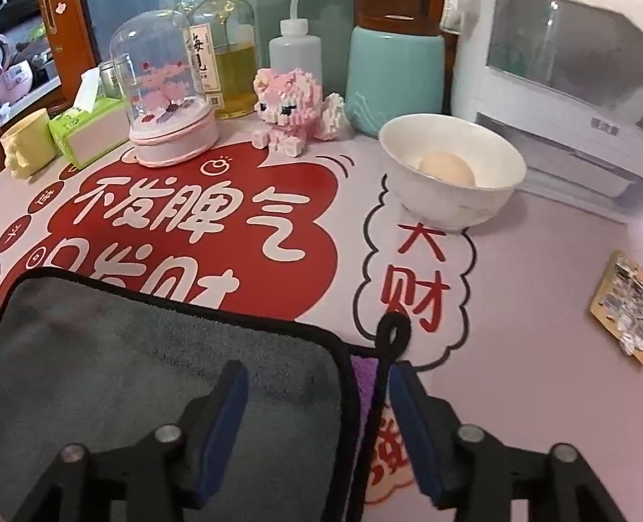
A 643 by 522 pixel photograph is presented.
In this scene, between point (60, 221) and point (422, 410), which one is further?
point (60, 221)

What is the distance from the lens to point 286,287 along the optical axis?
22.4cm

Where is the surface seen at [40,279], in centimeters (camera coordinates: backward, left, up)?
(-21.2, 23.6, -1.1)

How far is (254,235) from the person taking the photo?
259 mm

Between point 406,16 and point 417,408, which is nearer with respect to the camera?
point 417,408

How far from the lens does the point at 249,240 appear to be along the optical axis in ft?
0.84

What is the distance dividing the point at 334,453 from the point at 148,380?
0.11 m

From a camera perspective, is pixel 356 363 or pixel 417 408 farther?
pixel 356 363

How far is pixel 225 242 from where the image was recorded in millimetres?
254

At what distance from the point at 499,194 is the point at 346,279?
11.9 cm

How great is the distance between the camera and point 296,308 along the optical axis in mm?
213

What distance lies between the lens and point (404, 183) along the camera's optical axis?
228mm

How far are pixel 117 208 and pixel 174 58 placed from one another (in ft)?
0.58

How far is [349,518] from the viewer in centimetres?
12.3

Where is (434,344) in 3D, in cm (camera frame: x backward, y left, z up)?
(-19.1, -6.8, -5.0)

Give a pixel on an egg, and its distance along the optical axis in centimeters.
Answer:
(452, 173), 23.5 centimeters

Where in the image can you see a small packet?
(627, 307)

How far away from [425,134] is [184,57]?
0.27m

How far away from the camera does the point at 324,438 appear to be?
141mm
